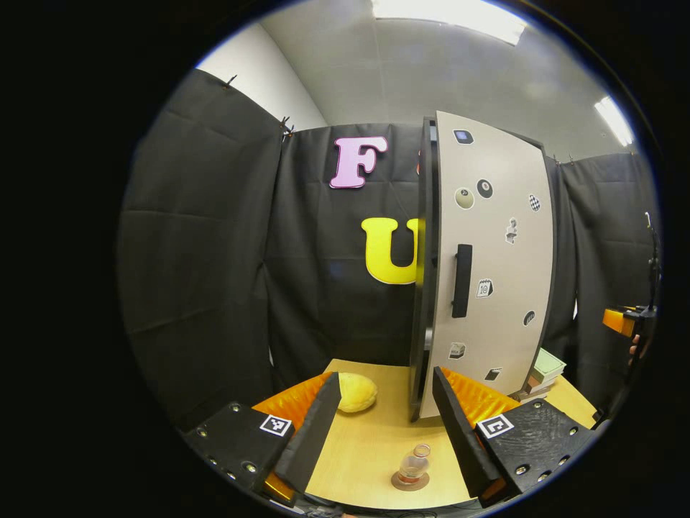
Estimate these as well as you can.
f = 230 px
cabinet door (x, y): (496, 259)
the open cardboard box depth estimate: not in the image
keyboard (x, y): no keyboard in view
